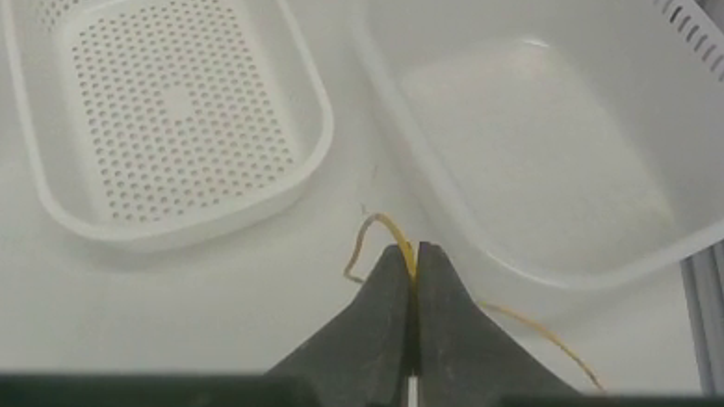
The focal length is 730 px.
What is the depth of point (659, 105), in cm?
68.6
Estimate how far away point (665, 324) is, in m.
0.637
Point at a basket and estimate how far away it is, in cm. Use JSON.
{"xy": [175, 106], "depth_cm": 70.8}
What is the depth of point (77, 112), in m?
0.695
